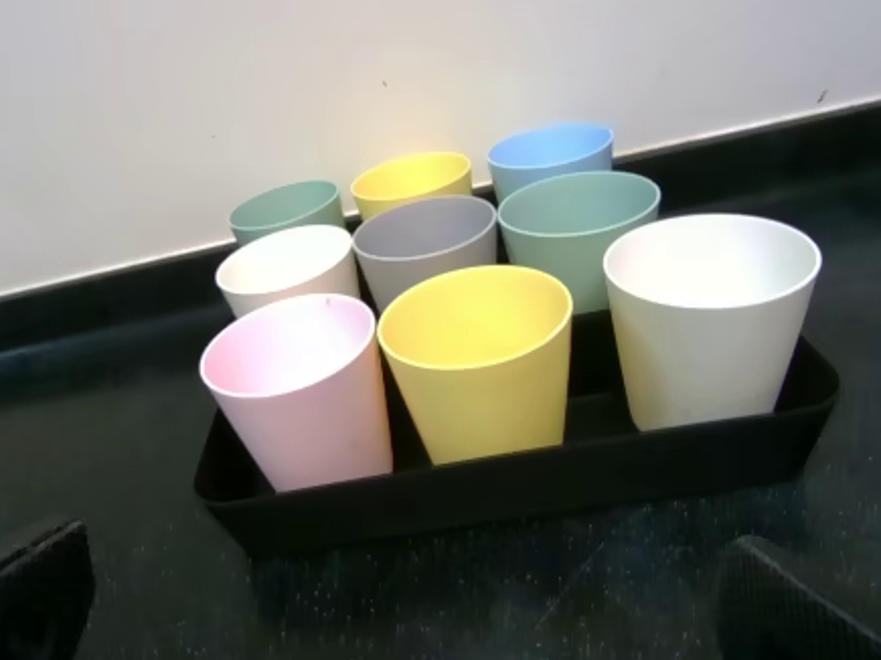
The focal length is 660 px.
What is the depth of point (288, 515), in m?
0.27
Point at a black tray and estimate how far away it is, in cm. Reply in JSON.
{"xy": [614, 464], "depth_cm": 25.3}
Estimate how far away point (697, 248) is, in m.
0.28
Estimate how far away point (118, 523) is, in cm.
33.5
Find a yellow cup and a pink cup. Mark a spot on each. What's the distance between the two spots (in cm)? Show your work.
Yellow cup: at (474, 331), depth ≈ 30.1 cm
Pink cup: at (312, 343), depth ≈ 30.3 cm
Difference across the image ≈ 7.5 cm
Depth difference = 30.3 - 30.1 = 0.2 cm
Distance = sqrt(difference across the image^2 + depth difference^2) = sqrt(7.5^2 + 0.2^2) = 7.5 cm
